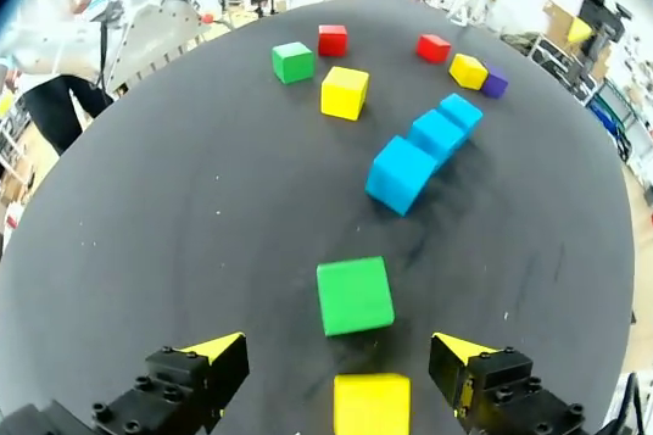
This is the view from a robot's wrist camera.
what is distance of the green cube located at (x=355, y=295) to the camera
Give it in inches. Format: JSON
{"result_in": 4.3}

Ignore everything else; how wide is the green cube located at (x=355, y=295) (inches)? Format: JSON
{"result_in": 1.2}

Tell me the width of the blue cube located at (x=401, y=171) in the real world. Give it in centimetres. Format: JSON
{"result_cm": 2.9}

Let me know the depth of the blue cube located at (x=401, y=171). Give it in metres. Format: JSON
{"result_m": 0.136}

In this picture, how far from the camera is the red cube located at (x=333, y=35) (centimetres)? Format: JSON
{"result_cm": 20.3}

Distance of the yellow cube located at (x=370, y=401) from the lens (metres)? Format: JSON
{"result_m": 0.092}

